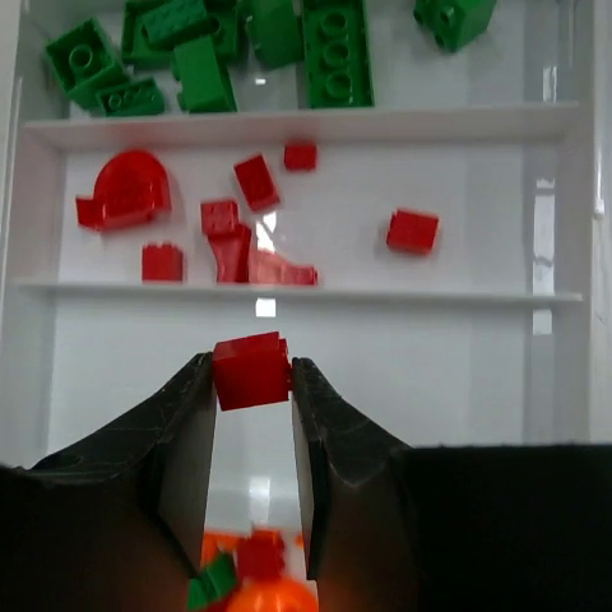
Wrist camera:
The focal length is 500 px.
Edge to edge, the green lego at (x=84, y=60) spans 3 cm.
